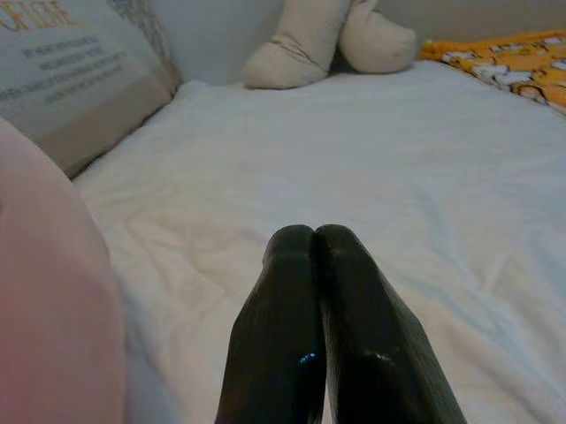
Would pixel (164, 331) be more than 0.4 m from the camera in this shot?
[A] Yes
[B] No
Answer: B
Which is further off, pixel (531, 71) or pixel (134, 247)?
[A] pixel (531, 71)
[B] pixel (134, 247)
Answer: A
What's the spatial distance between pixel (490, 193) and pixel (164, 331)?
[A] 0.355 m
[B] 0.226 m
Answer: A
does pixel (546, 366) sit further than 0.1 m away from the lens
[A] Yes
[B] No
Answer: A
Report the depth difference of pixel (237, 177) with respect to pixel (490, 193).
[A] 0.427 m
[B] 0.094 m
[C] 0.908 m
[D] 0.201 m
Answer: B
